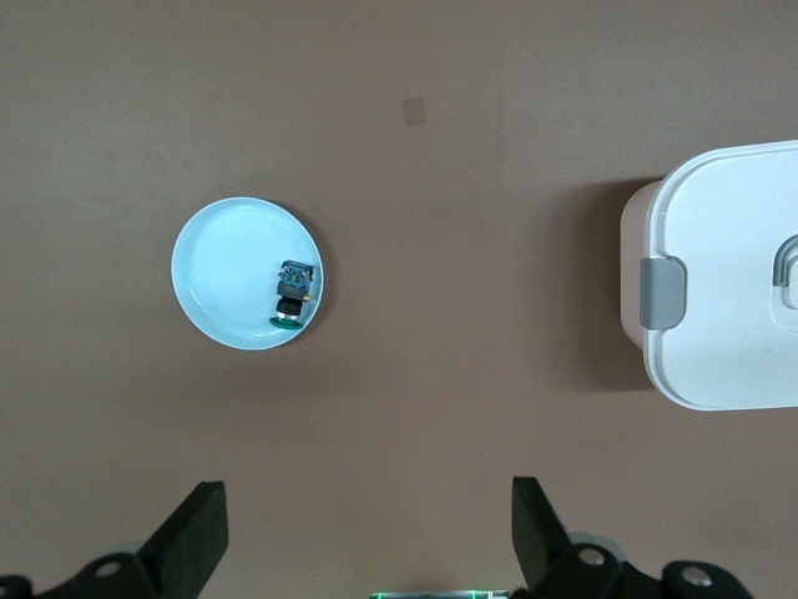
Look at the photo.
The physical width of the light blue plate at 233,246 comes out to 18.6 cm.
